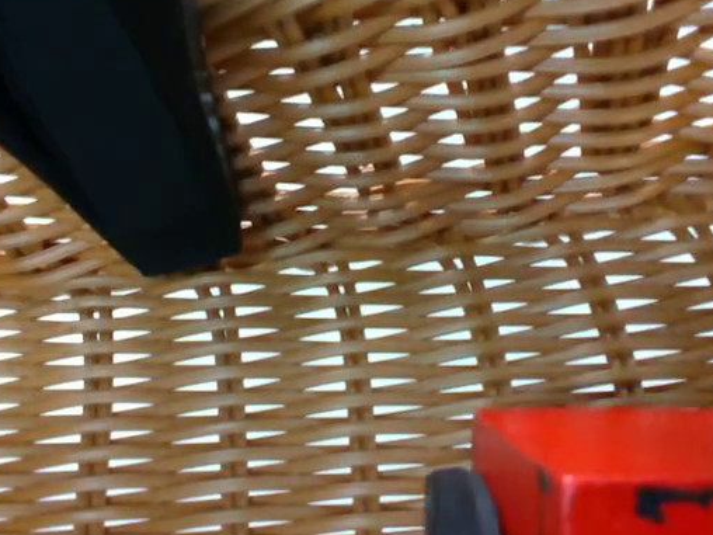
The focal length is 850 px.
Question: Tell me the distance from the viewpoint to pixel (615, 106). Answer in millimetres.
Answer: Approx. 157 mm.

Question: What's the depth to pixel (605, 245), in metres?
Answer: Approx. 0.176 m.

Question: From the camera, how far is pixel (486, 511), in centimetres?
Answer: Approx. 10.3 cm.

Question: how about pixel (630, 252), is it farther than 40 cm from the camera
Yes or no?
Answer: No.

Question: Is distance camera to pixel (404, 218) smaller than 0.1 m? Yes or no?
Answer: No.

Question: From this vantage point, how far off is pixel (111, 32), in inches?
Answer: Approx. 4.7 in.

